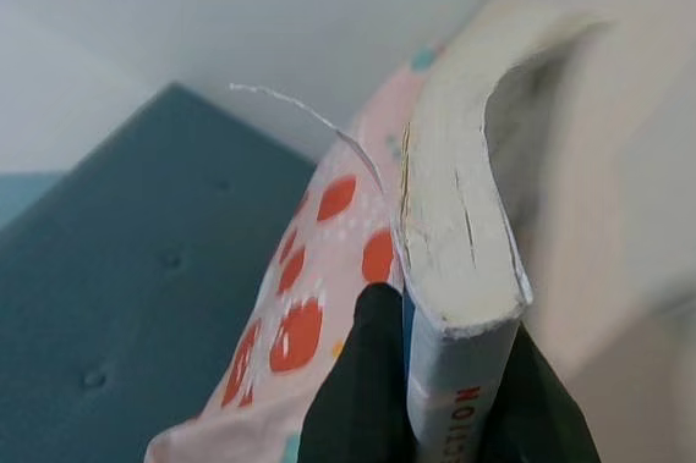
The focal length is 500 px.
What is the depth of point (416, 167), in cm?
7.5
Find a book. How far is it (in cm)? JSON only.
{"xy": [493, 86], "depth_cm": 8.9}
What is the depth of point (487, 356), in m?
0.06
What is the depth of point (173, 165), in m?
0.89
